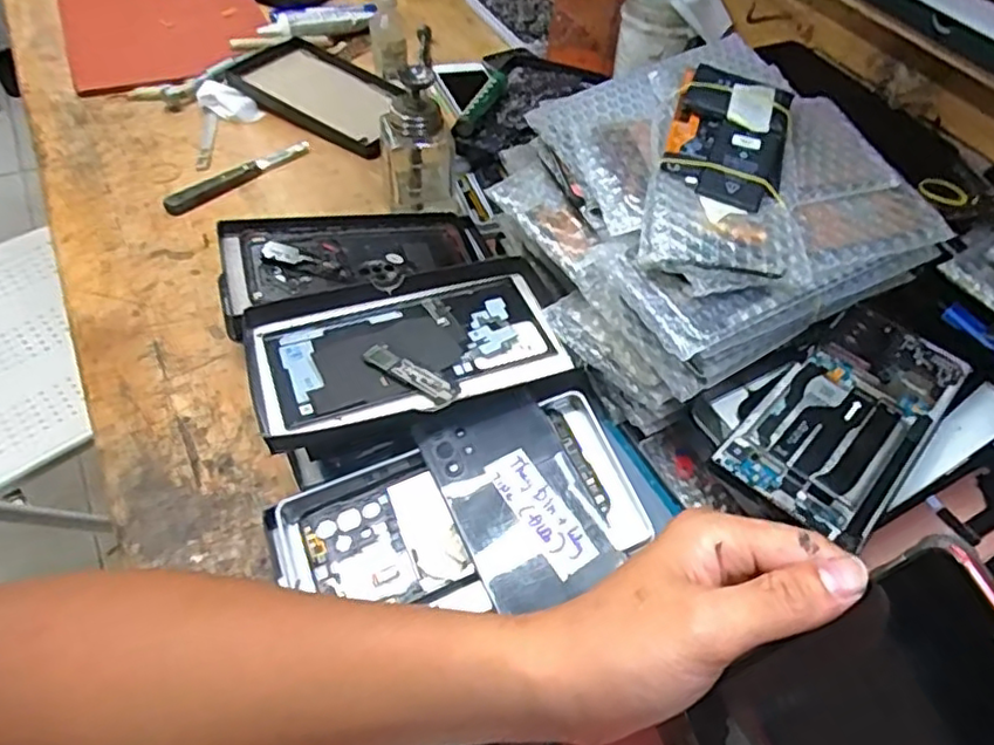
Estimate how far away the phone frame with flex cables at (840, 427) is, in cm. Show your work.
Endpoints: (896, 322), (779, 511)
Physical size ~ 11.6 cm
Size in the image = sqrt((896 - 779)**2 + (511 - 322)**2) = 222 px
Focal length ~ 710 px
Distance from the camera = focal length * physical size / size in the image = 710 * 11.6 / 222 = 37.1 cm
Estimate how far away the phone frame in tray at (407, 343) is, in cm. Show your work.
Endpoints: (248, 387), (551, 325)
Physical size ~ 18.7 cm
Size in the image = sqrt((551 - 248)**2 + (387 - 325)**2) = 309 px
Distance from the camera = focal length * physical size / size in the image = 710 * 18.7 / 309 = 43.0 cm
